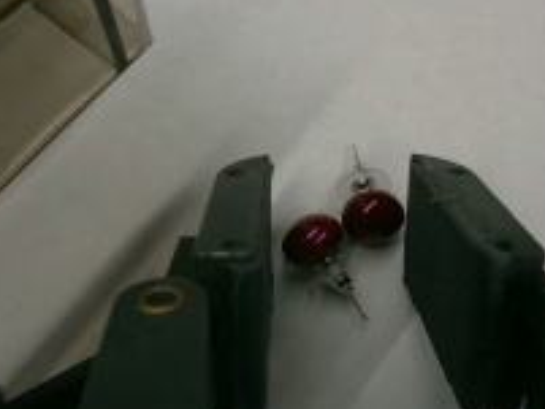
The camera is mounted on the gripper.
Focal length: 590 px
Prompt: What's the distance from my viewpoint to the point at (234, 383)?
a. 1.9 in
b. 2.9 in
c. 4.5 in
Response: b.

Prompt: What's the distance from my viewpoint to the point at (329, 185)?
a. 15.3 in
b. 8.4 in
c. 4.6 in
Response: c.

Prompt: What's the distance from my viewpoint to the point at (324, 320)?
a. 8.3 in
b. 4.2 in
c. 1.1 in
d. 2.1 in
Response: b.

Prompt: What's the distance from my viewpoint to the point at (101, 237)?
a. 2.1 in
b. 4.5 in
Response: b.

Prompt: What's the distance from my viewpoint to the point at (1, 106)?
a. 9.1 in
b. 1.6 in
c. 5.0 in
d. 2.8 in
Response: d.

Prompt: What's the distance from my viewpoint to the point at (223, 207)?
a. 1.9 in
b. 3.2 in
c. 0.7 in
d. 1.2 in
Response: b.

